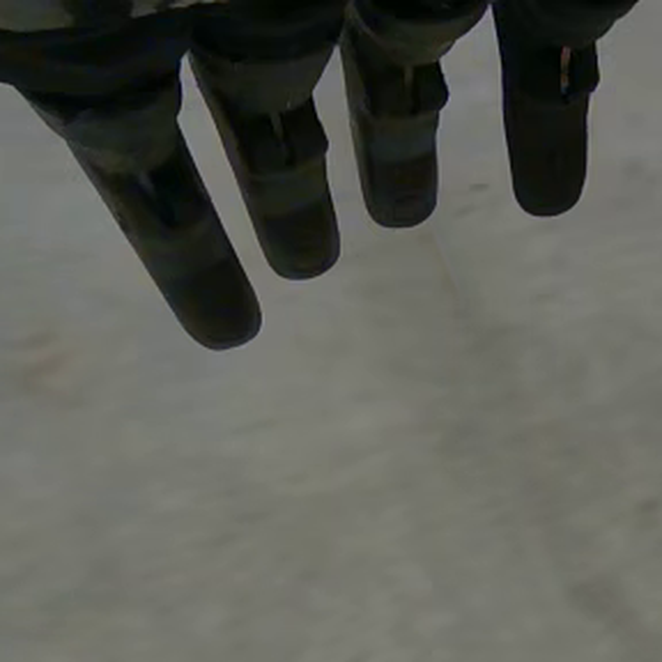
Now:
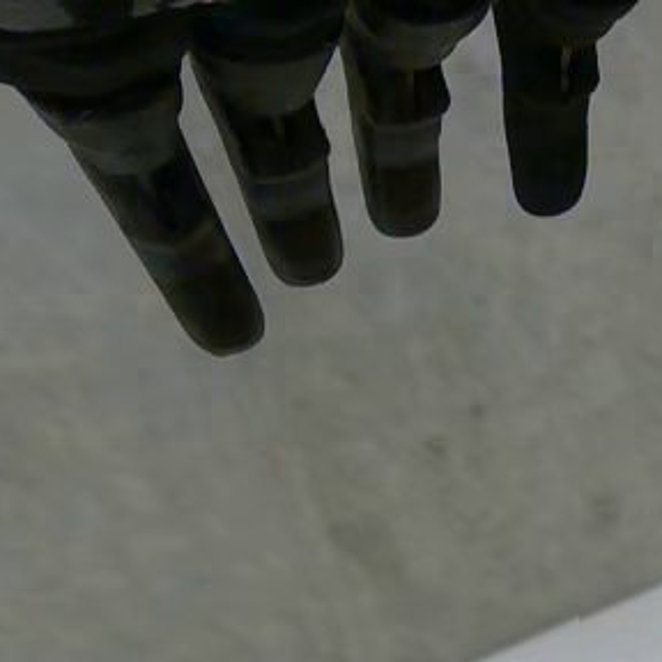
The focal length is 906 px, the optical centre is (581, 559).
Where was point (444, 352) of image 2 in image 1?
[647, 422]
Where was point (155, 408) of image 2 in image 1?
[418, 505]
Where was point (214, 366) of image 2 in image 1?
[461, 463]
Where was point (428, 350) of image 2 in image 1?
[633, 422]
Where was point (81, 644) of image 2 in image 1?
out of view
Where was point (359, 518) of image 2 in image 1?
[592, 577]
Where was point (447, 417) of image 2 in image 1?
[655, 478]
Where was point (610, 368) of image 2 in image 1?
out of view
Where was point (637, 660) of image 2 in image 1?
out of view
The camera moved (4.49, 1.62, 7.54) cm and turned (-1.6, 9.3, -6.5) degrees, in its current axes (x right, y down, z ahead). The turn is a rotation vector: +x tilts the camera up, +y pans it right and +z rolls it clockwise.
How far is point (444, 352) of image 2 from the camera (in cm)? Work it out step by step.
Match in image 1: (647, 422)
Lens distortion: small
Corrected for the turn = (647, 422) rotated by (1.6, -9.3, 6.5) degrees = (517, 396)
Disparity in x = 517 − 444 = 73 px
Pixels from centre = 517 − 581 = -64 px
Depth = (focal length × move right − pixels from centre × move ahead) ÷ disparity = (906 × 4.49 − (-64) × 7.54) ÷ 73 = (4067.94 − (-482.56)) ÷ 73 = 4550.5 ÷ 73 = 62.3 cm
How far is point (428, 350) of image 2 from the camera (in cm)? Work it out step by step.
Match in image 1: (633, 422)
Lens distortion: small
Corrected for the turn = (633, 422) rotated by (1.6, -9.3, 6.5) degrees = (503, 394)
Disparity in x = 503 − 428 = 75 px
Pixels from centre = 503 − 581 = -78 px
Depth = (focal length × move right − pixels from centre × move ahead) ÷ disparity = (906 × 4.49 − (-78) × 7.54) ÷ 75 = (4067.94 − (-588.12)) ÷ 75 = 4656.06 ÷ 75 = 62.1 cm
